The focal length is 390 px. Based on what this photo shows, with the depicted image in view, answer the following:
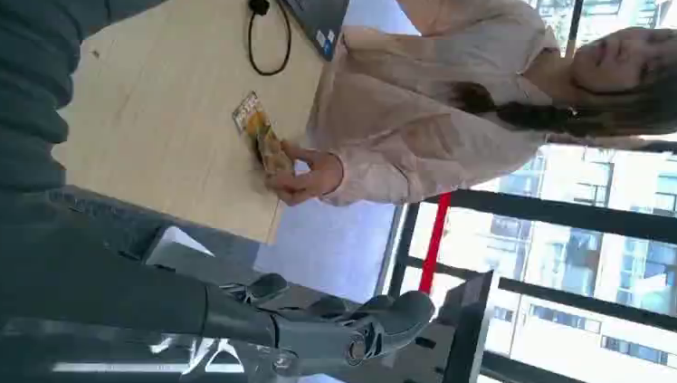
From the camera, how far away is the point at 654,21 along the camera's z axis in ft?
11.178

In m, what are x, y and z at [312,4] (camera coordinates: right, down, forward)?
(-0.039, -0.277, 0.587)

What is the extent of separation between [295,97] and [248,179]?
160 millimetres

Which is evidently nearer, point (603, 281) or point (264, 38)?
point (264, 38)

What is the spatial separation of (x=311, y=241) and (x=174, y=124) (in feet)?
6.007

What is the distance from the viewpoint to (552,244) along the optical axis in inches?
126.85

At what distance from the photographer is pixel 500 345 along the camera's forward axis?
3.125 m

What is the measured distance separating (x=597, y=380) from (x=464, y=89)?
3.008 meters

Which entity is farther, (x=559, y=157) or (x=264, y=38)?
(x=559, y=157)

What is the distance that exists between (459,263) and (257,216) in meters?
3.218

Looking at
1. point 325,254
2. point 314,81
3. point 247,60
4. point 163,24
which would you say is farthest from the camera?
point 325,254

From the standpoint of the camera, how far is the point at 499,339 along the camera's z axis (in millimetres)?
3146

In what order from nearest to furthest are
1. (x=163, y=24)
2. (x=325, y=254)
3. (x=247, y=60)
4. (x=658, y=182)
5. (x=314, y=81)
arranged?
1. (x=163, y=24)
2. (x=247, y=60)
3. (x=314, y=81)
4. (x=325, y=254)
5. (x=658, y=182)

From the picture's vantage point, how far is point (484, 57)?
2.555ft

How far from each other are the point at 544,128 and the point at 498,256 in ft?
9.382

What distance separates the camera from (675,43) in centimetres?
62.7

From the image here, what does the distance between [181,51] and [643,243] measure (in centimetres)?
357.5

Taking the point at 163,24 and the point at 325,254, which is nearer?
the point at 163,24

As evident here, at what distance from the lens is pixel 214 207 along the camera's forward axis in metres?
0.484

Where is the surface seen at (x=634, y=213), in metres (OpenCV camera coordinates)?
(2.242, 0.165, 2.992)

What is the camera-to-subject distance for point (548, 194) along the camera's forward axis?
3.359 metres

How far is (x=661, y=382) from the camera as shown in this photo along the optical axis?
2.640m

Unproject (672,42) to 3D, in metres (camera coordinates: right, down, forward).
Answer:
(0.523, -0.234, 0.630)
